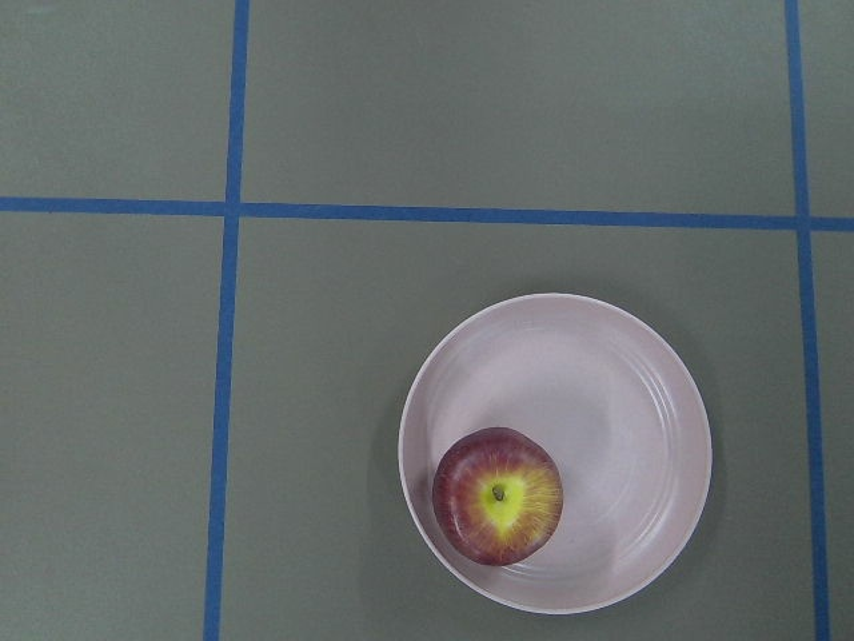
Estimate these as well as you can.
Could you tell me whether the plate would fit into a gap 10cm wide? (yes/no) No.
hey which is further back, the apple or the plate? The plate.
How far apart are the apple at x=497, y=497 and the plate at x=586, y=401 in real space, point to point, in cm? Approximately 10.9cm.
